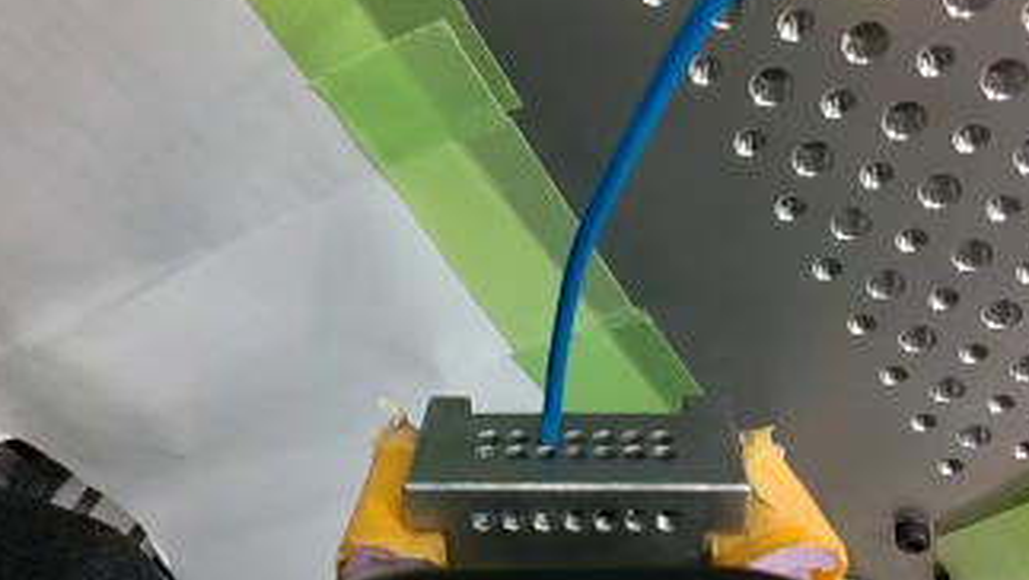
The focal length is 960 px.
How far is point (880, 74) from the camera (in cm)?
19.5
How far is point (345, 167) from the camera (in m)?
0.24
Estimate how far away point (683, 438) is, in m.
0.12
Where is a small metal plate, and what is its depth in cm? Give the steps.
Pixel: (581, 473)
Edge pixels: (409, 482), (747, 482)
Size in pixels = 747 - 409 = 338 px
Physical size ≈ 3.9 cm
Depth = focal length · physical size / size in pixels = 960 · 3.9 / 338 = 11.1 cm
